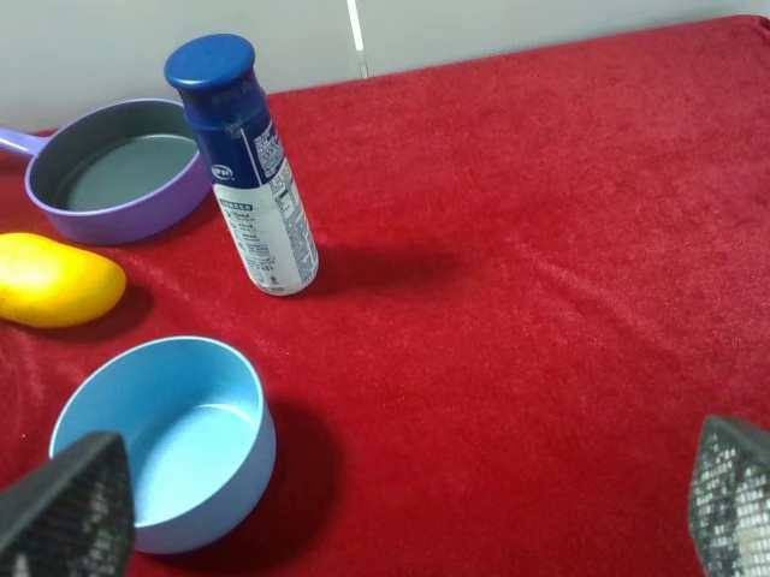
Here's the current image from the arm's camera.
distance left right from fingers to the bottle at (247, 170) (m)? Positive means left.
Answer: 0.082
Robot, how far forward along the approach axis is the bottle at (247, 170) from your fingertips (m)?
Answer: 0.317
